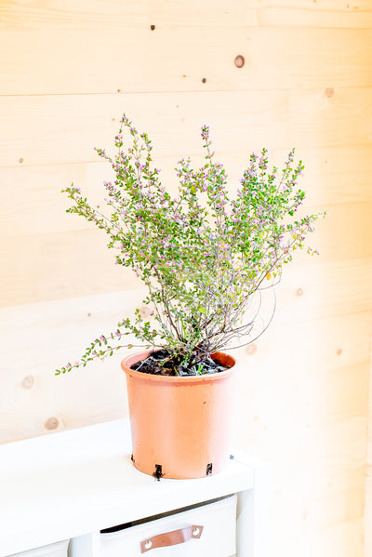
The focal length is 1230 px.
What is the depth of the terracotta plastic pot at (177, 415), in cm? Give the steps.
Endpoints: (149, 351), (149, 475)
True span ~ 20.7 cm
Span in the image = 475 - 351 = 124 px
Distance = focal length * true span / span in the image = 1230 * 20.7 / 124 = 205.3 cm
